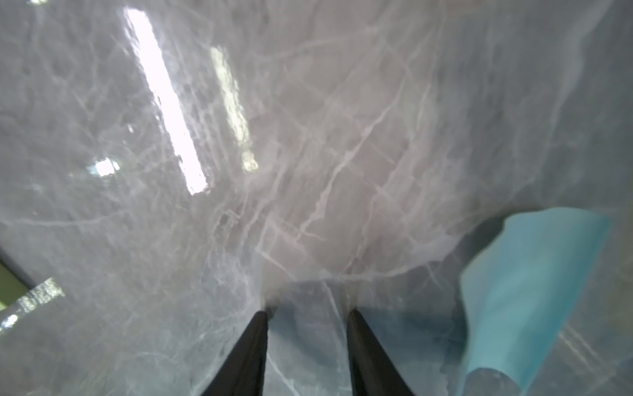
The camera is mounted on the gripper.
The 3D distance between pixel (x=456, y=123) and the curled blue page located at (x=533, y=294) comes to 7 cm.
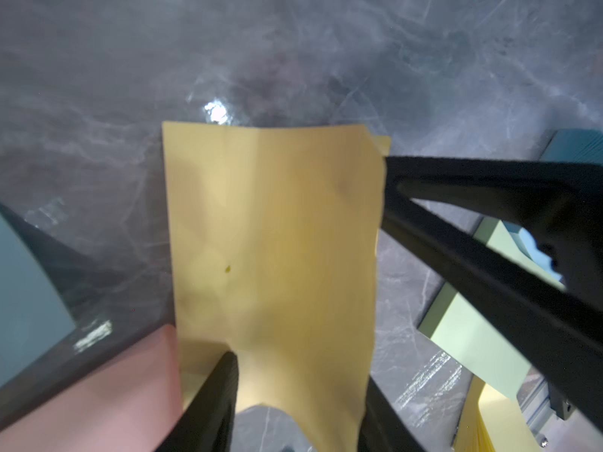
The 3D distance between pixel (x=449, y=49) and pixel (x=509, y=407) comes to 24 cm.
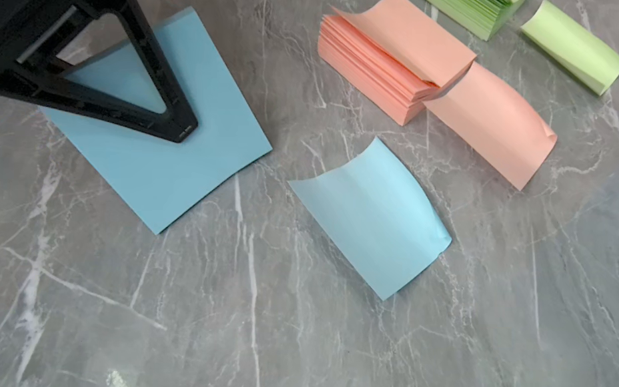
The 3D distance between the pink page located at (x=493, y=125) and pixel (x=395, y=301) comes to 13 cm.
